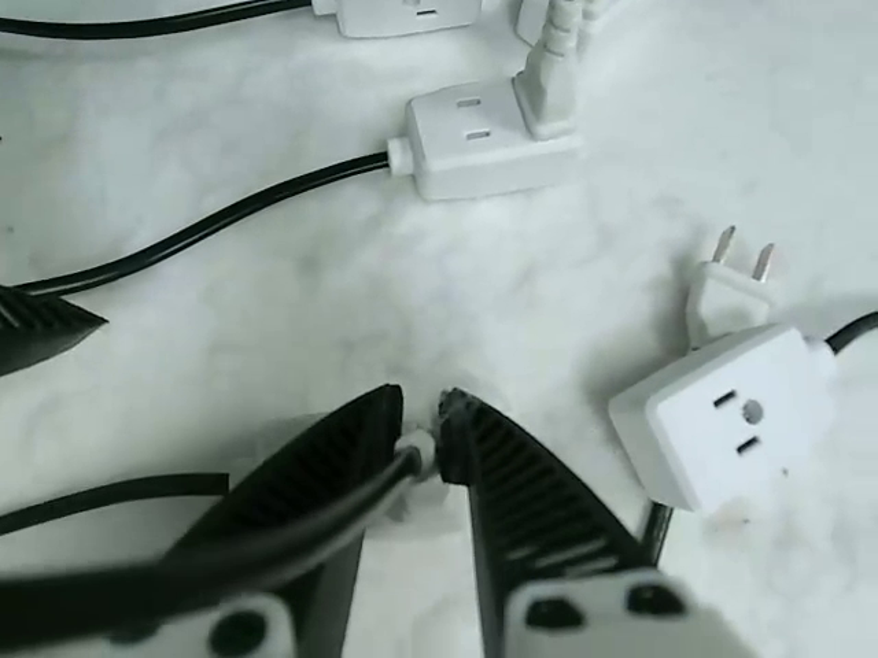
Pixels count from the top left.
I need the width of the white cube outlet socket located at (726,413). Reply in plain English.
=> To fit around the white cube outlet socket located at (726,413), the fingers should spread 35 mm.
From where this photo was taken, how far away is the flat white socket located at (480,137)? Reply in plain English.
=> The distance between the lens and the flat white socket located at (480,137) is 177 mm.
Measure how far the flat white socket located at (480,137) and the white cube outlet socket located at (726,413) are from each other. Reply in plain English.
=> The distance separating the flat white socket located at (480,137) and the white cube outlet socket located at (726,413) is roughly 97 mm.
